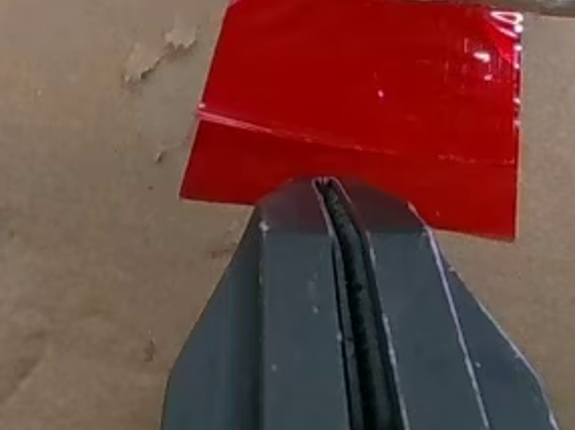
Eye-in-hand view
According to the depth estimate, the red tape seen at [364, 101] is 11.5 cm from the camera.
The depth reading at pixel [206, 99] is 11.4 cm.
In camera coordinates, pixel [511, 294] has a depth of 10.2 cm.
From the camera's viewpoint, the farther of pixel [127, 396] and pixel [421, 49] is pixel [421, 49].
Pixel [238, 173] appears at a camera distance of 10.8 cm.
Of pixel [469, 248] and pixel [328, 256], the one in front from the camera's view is pixel [328, 256].
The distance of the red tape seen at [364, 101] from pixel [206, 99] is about 2.3 cm.
